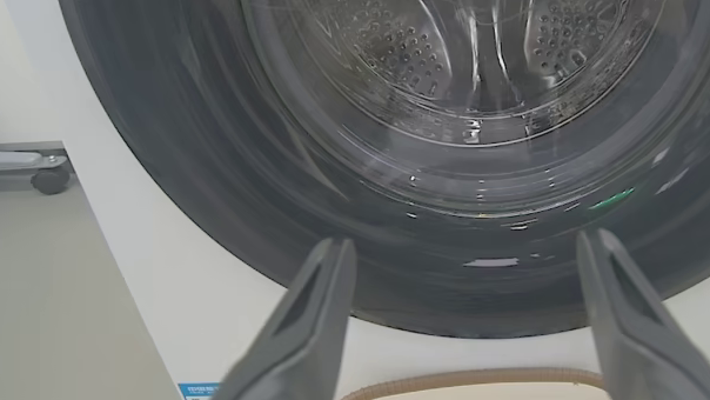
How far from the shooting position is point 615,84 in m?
0.40

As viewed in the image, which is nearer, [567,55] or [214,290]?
[567,55]

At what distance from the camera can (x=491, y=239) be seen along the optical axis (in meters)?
0.41

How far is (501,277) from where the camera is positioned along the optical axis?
414 millimetres

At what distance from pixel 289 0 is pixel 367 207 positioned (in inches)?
5.96

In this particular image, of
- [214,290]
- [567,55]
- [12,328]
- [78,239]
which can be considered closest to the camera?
[567,55]

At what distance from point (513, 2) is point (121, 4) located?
0.25m

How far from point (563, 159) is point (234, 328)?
12.31 inches

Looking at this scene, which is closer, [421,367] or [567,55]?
[567,55]

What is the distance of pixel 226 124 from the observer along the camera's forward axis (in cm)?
40.0

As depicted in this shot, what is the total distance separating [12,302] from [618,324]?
41.54 inches

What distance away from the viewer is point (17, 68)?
115.3 cm

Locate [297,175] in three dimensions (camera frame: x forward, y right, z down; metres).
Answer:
(0.416, -0.039, -0.017)

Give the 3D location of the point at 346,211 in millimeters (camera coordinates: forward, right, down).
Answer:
(423, -6, 8)

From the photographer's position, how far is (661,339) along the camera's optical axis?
2.99 inches

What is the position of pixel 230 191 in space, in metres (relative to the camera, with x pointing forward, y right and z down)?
(0.419, -0.084, -0.006)

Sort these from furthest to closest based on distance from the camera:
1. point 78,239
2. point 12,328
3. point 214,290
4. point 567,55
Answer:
point 78,239 → point 12,328 → point 214,290 → point 567,55

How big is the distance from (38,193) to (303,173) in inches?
40.60

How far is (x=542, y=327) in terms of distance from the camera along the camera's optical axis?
0.42 m

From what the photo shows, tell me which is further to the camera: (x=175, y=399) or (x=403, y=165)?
(x=175, y=399)

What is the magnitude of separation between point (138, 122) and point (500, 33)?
253 millimetres

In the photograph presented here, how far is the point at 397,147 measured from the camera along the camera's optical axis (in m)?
0.44

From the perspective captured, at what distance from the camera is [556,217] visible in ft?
1.32
